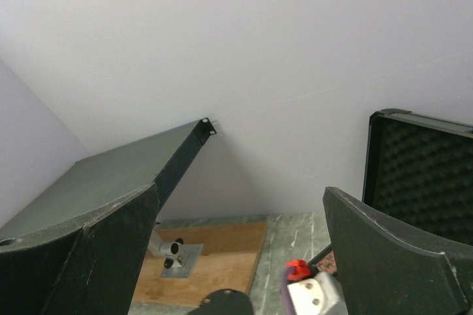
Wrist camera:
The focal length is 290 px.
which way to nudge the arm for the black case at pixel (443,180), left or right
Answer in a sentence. In the photo, the black case at pixel (443,180) is found to the right of the gripper.
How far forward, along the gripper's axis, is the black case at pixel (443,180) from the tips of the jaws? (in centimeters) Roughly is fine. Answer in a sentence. The fingertips would come level with the black case at pixel (443,180) after a forward move of 16 centimeters.
